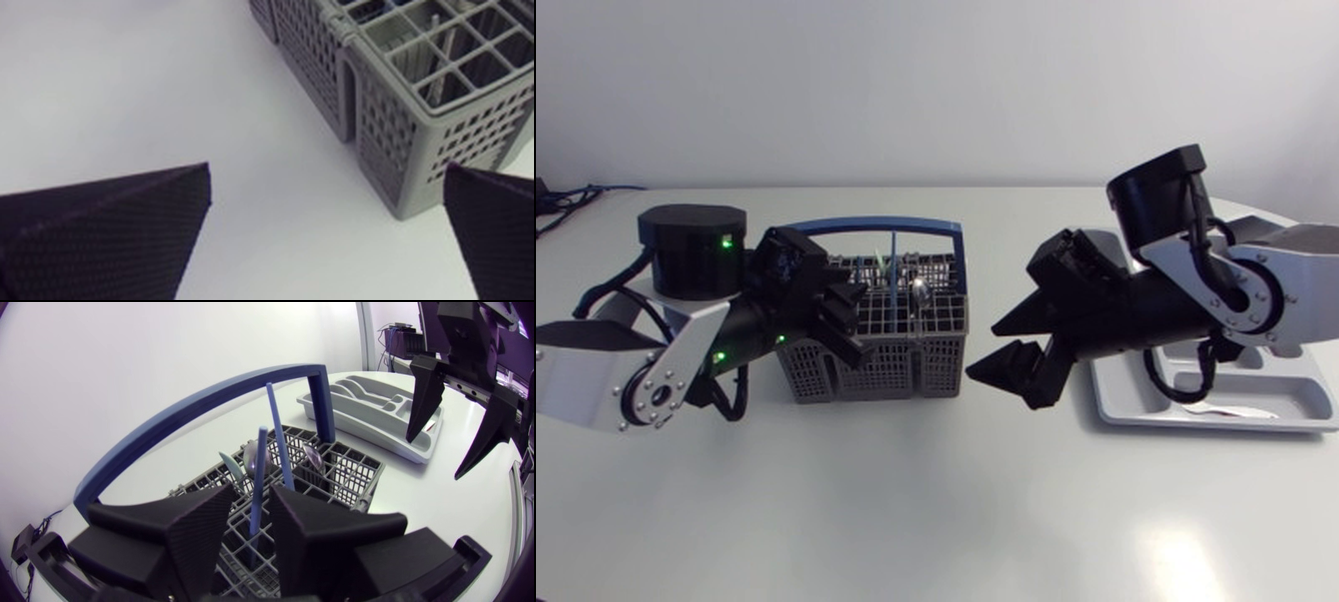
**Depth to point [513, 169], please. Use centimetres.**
about 24.5 centimetres

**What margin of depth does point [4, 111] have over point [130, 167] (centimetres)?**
about 4.8 centimetres

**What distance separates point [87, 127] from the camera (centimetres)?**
about 31.8 centimetres

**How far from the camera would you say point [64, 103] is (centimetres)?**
about 33.3 centimetres

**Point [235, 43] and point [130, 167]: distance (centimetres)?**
about 12.4 centimetres

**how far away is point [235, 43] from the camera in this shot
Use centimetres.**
about 33.3 centimetres

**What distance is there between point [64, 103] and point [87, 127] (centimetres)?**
about 3.7 centimetres

